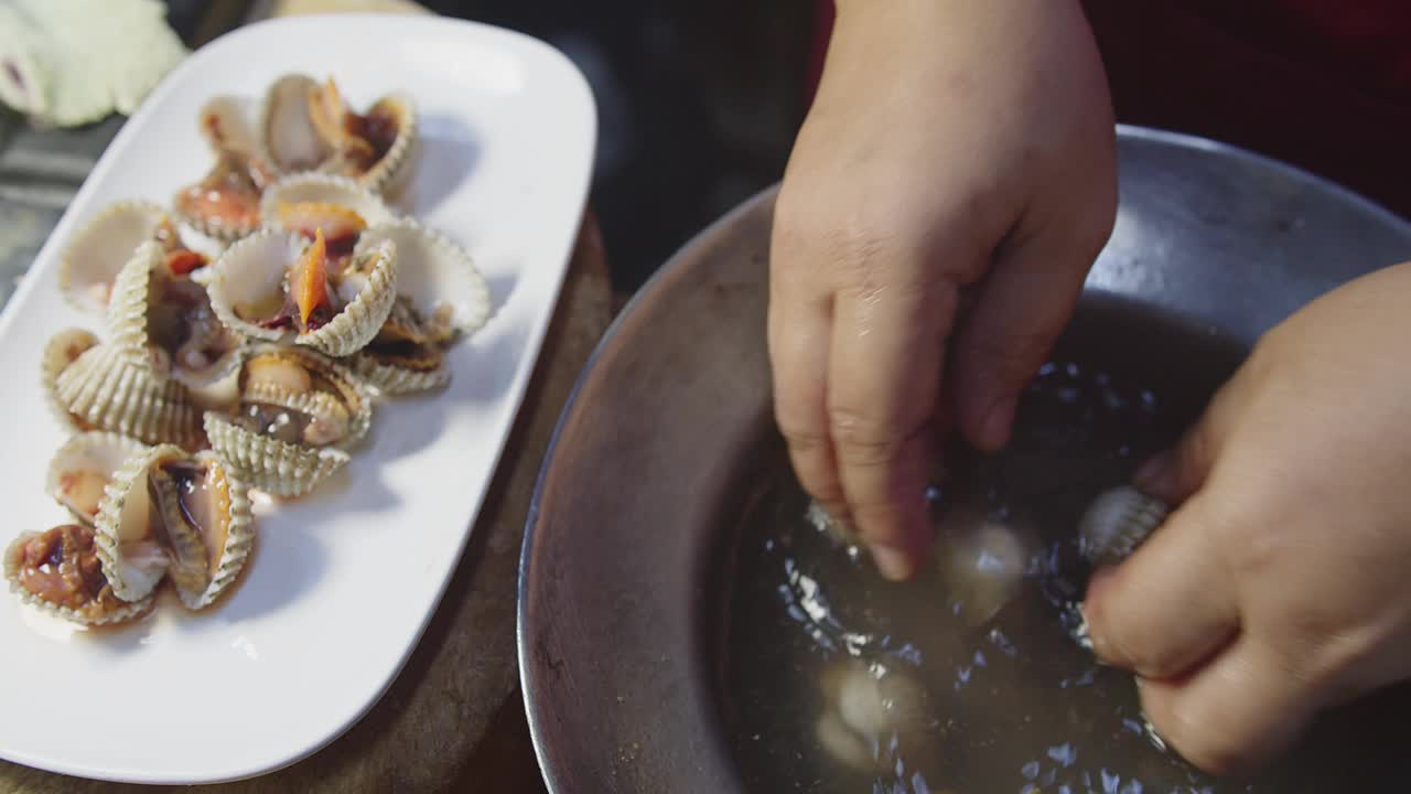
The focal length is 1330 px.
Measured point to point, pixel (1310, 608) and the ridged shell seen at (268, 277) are 27.8 cm apart.
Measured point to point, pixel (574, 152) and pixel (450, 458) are 11.6 cm apart.
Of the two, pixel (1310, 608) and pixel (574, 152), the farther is pixel (574, 152).
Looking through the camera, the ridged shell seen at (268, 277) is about 37.4 cm away.
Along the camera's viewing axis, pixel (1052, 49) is 30.9 cm out.
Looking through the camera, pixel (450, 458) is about 36.6 cm away.
